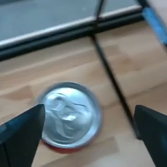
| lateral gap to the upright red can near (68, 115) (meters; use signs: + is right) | -0.017 |
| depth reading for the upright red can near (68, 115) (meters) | 0.120 |
